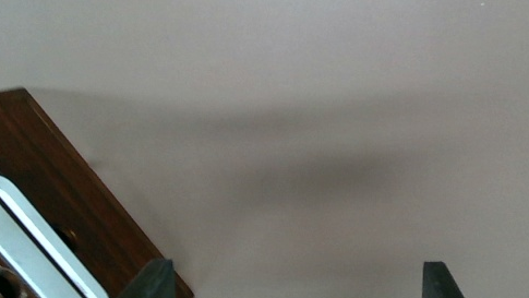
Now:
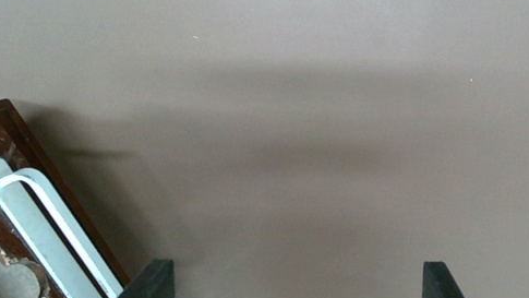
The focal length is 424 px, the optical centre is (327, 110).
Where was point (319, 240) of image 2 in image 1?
[355, 193]
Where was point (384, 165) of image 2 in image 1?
[411, 104]
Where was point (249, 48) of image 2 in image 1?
[260, 1]
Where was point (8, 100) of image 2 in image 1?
[22, 90]
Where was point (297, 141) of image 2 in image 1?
[320, 91]
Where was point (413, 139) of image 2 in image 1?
[437, 73]
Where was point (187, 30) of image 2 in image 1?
out of view
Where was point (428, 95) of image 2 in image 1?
[446, 25]
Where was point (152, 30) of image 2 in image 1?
out of view
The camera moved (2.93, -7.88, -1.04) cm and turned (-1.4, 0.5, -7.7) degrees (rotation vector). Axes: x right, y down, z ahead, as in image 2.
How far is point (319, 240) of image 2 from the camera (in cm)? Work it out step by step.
In image 1: (355, 193)
Lens distortion: small
Corrected for the turn = (355, 193) rotated by (1.4, -0.5, 7.7) degrees = (341, 185)
Shift in y = 185 - 240 = -55 px
Pixels from centre = 185 - 110 = 75 px
Depth = (focal length * move down - pixels from centre * move ahead) / shift = (424 * (-7.88) - 75 * (-1.04)) / (-55) = (-3341.12 - (-78)) / (-55) = -3263.12 / (-55) = 59.3 cm
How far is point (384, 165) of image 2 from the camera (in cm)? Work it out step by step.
In image 1: (411, 104)
Lens distortion: small
Corrected for the turn = (411, 104) rotated by (1.4, -0.5, 7.7) degrees = (408, 105)
Shift in y = 105 - 165 = -60 px
Pixels from centre = 105 - 110 = -5 px
Depth = (focal length * move down - pixels from centre * move ahead) / shift = (424 * (-7.88) - (-5) * (-1.04)) / (-60) = (-3341.12 - 5.2) / (-60) = -3346.32 / (-60) = 55.8 cm
